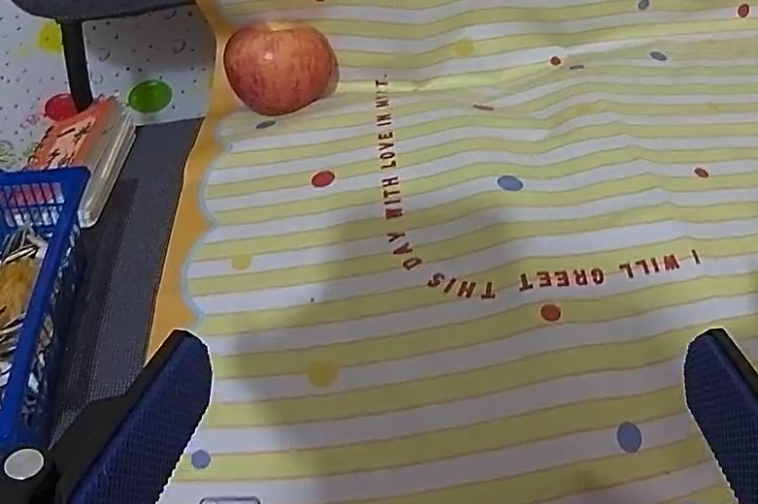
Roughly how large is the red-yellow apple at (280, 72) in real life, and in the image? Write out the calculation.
Real size: about 6.7 cm
Edges: (280, 23), (280, 115)
Size in pixels = 115 - 23 = 92 px
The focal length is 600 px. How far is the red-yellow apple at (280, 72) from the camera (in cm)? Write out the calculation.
Distance = focal length * real size / size in pixels = 600 * 6.7 / 92 = 43.7 cm
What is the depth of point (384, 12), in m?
0.45
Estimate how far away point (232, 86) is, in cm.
42.3
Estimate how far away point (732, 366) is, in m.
0.09
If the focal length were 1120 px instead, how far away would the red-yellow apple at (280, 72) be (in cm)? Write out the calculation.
Distance = focal length * real size / size in pixels = 1120 * 6.7 / 92 = 81.6 cm
